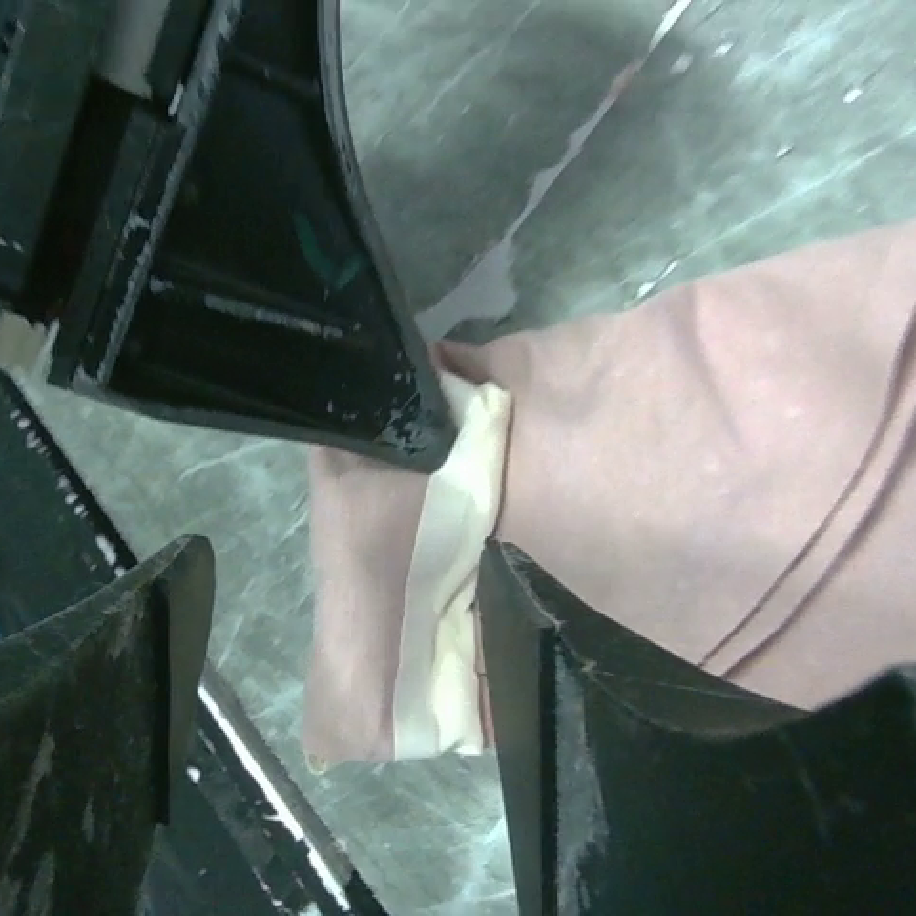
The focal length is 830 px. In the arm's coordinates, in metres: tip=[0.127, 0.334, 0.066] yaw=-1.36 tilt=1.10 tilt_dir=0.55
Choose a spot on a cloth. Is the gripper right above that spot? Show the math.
Cloth: at (832, 468)
Where the gripper would land: (486, 558)
Offset right in the picture ~ 0.073 m
Offset up in the picture ~ 0.016 m
Picture right, in the arm's axes = (cos(yaw), sin(yaw)) = (cos(-1.36), sin(-1.36)) = (0.209, -0.978)
Picture up, in the arm's axes = (-sin(yaw), cos(yaw)) = (0.978, 0.209)
Move = offset right * picture right + offset up * picture up = 0.073 * (0.209, -0.978) + 0.016 * (0.978, 0.209) = (0.031, -0.068) m
New position = tip + move = (0.127, 0.334) + (0.031, -0.068) = (0.158, 0.266) m
Length of the move = sqrt(0.031**2 + (-0.068)**2) = 0.075 m
Lined up (within 0.02 m)? 0.075 >= 0.02, so no
